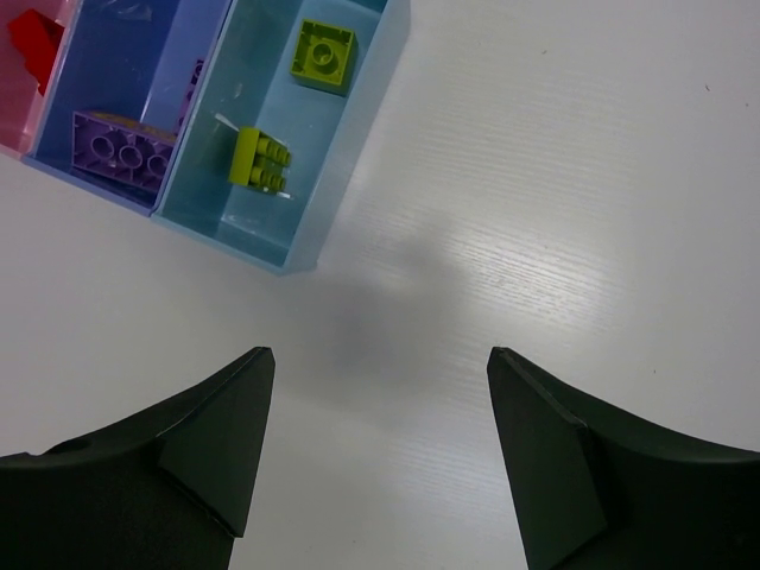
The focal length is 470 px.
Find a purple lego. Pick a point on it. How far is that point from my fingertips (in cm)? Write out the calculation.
Where the fingertips would meet: at (379, 358), depth ≈ 14.9 cm
Purple lego: at (122, 149), depth ≈ 26.3 cm
Ahead = object depth − fingertip depth = 26.3 − 14.9 = 11.4 cm
Right of the fingertips ≈ -14.8 cm
Down from the fingertips ≈ -10.2 cm
Total distance = √(ahead² + right² + down²) = √(11.4² + (-14.8)² + (-10.2)²) = 21.3 cm
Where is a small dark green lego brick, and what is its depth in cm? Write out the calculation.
Position in the image: (325, 50)
Opposite edges: (317, 88), (332, 27)
Apparent size = √((332 − 317)² + (88 − 27)²) = 63 px
True size ≈ 3.5 cm
Distance from the camera = focal length × true size ÷ apparent size = 470 × 3.5 ÷ 63 = 26.1 cm
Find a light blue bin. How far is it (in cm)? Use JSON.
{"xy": [249, 89], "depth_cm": 27.3}
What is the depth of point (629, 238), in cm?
28.9
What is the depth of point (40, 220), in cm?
31.8
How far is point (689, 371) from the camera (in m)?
0.29
